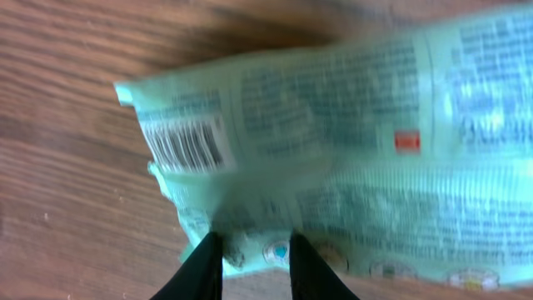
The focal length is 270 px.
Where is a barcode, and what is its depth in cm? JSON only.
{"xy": [187, 146], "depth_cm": 8.5}
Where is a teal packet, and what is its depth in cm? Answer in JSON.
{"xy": [352, 142], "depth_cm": 8.1}
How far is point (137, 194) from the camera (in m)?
0.11
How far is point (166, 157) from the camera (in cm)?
8.8
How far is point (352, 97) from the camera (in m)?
0.08
